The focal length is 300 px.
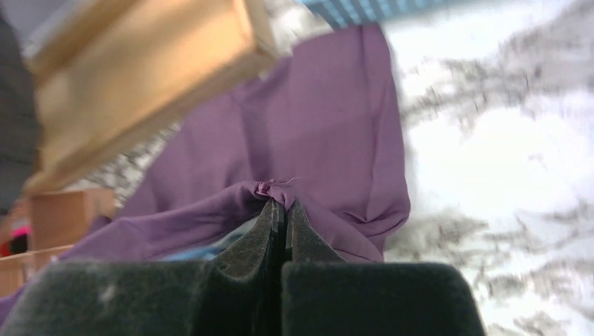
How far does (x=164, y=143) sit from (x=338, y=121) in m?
0.274

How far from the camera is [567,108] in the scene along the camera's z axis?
24.1cm

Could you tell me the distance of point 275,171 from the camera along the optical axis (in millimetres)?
343

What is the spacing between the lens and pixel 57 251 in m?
0.449

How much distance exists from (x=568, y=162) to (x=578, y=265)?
0.264ft

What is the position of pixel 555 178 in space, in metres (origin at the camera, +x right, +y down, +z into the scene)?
(0.208, 0.007, 0.242)

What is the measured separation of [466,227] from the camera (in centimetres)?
26.9

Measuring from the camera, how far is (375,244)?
0.933 feet

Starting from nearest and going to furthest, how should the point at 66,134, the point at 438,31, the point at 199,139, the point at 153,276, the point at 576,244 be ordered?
the point at 153,276
the point at 576,244
the point at 438,31
the point at 199,139
the point at 66,134

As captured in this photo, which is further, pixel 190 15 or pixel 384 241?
pixel 190 15

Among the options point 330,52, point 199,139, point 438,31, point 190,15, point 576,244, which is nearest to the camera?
point 576,244

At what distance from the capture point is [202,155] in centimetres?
38.8

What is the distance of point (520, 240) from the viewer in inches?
9.86

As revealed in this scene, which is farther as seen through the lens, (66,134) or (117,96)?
(66,134)

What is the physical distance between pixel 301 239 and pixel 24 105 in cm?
55.9

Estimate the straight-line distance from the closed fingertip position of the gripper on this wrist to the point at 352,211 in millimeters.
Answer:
155

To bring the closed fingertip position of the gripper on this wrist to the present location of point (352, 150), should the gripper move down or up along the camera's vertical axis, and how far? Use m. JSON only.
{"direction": "up", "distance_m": 0.038}

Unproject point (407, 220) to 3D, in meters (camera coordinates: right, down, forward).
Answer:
(0.104, 0.049, 0.291)

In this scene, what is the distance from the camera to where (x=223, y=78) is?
14.19 inches

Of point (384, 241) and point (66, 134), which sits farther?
point (66, 134)

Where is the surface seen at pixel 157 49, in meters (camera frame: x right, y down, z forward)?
(-0.216, -0.184, 0.459)

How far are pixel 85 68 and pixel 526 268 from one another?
2.278 feet

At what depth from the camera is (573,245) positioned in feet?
0.773

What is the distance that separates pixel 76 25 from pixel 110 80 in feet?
0.333

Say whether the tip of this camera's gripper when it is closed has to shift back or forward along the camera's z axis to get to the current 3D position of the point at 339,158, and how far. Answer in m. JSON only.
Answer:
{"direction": "forward", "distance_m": 0.161}

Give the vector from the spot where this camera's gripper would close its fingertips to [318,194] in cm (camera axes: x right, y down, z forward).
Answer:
(2.5, 0.7, 16.2)

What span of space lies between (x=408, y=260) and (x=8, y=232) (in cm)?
70.8
